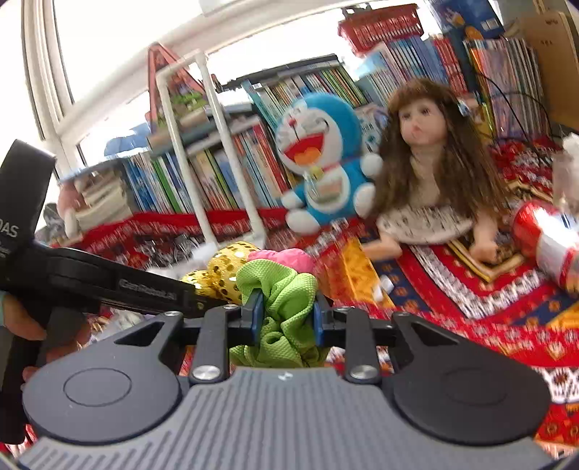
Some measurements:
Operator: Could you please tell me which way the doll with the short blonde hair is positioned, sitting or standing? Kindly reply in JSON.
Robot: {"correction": "The doll's hair is long and brown, not short and blonde.", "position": "sitting"}
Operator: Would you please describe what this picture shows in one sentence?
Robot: A black gripper holds a crumpled piece of green fabric in front of a red patterned cloth, with toys and rows of books behind it.
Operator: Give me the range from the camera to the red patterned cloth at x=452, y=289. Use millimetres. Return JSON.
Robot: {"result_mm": 238}
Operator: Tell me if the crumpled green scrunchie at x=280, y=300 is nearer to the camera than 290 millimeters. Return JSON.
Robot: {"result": true}
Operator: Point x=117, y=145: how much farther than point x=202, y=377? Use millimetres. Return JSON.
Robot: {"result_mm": 641}
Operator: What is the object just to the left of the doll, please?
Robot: A blue and white plush toy
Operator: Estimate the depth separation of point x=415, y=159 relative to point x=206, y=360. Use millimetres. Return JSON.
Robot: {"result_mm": 264}
